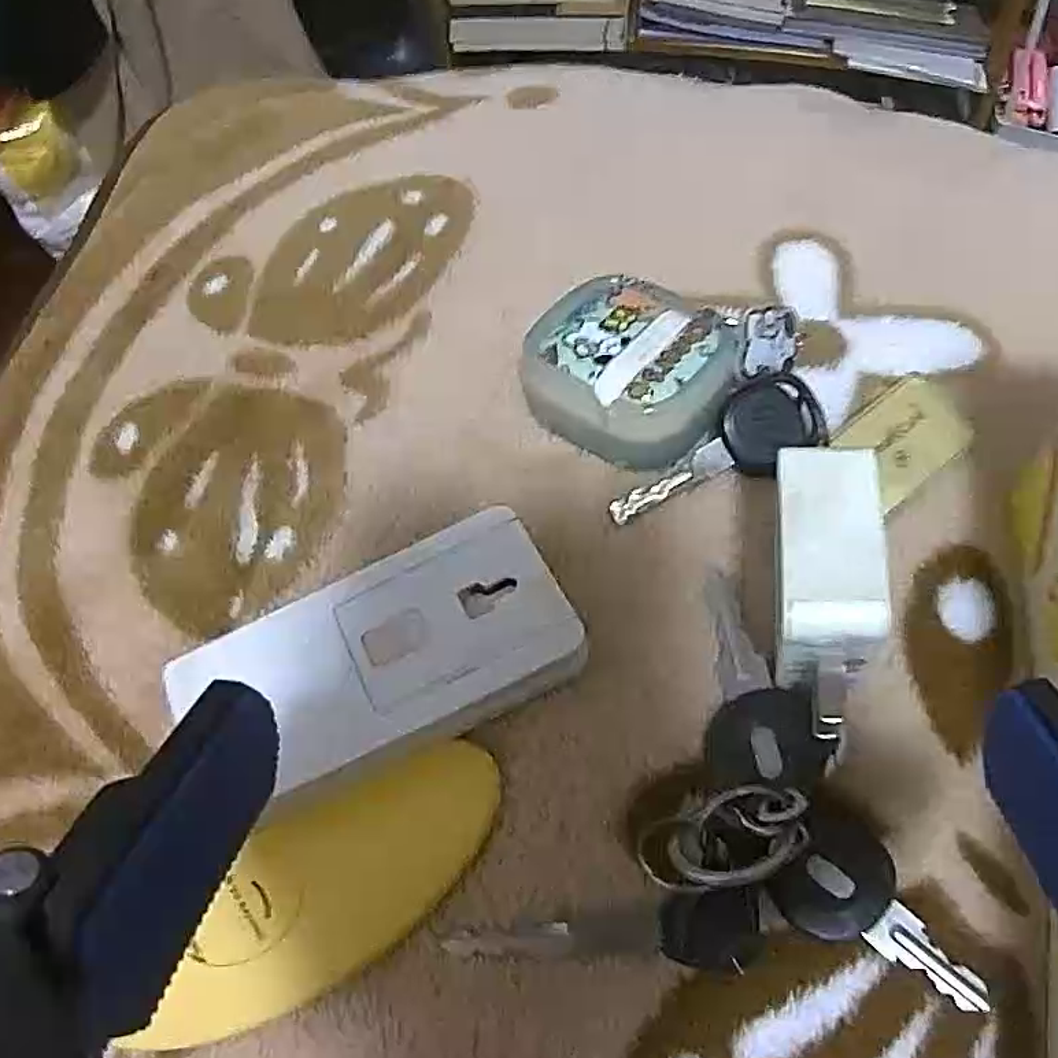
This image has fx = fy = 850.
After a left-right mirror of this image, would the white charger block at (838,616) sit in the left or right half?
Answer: left
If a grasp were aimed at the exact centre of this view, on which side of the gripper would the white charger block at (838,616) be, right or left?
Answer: right
